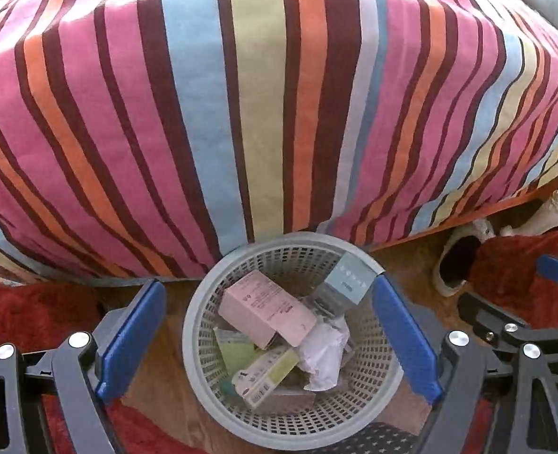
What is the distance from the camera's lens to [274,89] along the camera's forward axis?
167 millimetres

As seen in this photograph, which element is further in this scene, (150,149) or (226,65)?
(150,149)

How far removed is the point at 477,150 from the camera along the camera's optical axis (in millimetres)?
263

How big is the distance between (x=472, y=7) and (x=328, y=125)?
186 millimetres

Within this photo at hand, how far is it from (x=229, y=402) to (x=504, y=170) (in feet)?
1.53

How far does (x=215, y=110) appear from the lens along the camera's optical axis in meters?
0.17

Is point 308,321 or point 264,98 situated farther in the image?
point 308,321

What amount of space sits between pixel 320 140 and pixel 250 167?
0.06m

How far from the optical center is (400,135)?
0.732ft

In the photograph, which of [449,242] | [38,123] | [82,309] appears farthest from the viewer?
[449,242]

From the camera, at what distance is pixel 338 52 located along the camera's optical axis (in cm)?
15.3

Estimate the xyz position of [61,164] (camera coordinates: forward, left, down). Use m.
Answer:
(0.167, 0.160, -0.043)

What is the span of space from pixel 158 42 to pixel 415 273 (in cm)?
59.7

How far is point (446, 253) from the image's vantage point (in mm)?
552

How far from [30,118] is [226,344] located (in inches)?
12.34

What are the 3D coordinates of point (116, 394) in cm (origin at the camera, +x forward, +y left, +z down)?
(6.4, 4.5, 4.9)

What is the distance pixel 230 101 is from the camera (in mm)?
168

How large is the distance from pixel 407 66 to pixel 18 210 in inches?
13.43

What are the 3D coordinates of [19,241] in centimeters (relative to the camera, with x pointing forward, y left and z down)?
(21.4, 27.1, 2.1)

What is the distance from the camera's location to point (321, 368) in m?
0.31

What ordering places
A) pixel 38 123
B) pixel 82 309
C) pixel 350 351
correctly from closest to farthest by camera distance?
1. pixel 38 123
2. pixel 82 309
3. pixel 350 351

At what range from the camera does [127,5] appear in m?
0.11

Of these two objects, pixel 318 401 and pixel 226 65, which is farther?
pixel 318 401
